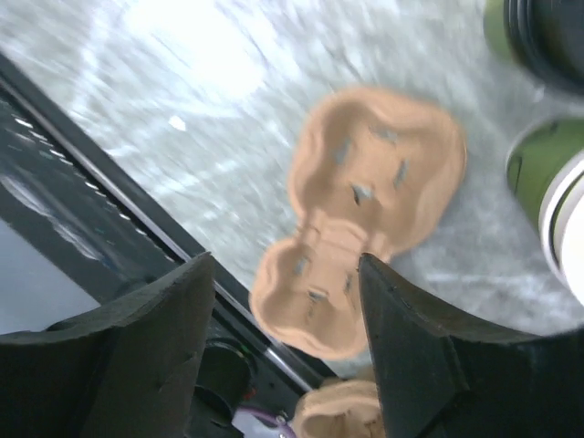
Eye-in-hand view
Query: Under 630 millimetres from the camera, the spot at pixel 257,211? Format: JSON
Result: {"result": true}
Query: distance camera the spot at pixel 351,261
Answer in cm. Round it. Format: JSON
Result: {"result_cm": 26}
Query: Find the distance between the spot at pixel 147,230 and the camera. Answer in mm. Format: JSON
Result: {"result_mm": 347}
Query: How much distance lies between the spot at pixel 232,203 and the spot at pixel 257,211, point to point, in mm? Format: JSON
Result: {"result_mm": 24}
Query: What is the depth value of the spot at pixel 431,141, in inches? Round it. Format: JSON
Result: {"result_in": 9}
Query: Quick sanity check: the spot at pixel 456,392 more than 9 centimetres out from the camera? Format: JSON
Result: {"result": false}
